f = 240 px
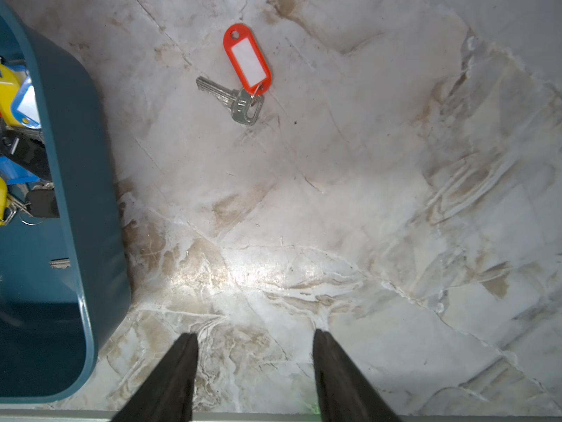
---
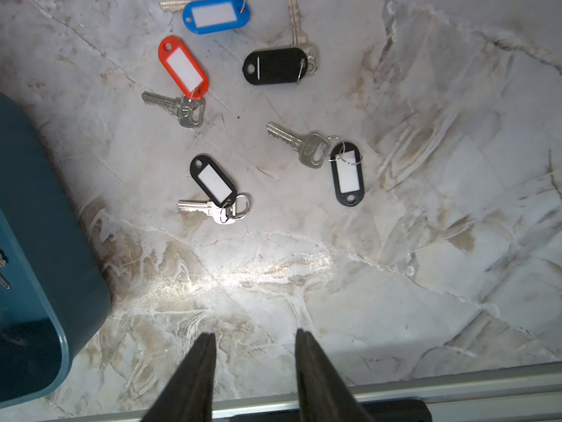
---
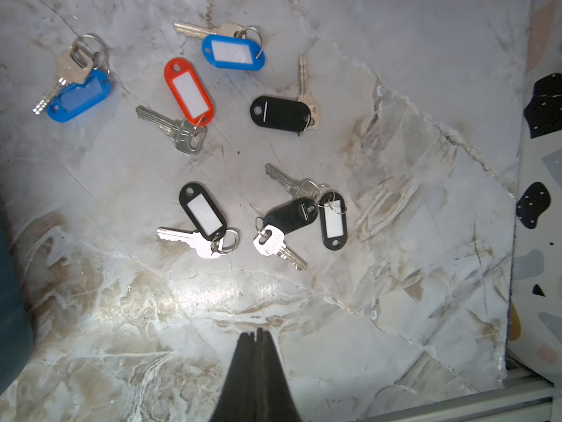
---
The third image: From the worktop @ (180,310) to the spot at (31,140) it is 162 millimeters.
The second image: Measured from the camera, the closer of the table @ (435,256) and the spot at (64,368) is the spot at (64,368).
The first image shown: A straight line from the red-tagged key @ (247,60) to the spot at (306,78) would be 45 millimeters long.
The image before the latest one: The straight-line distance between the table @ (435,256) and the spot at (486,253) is 39 millimeters.
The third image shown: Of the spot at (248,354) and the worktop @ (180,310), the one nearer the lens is the spot at (248,354).
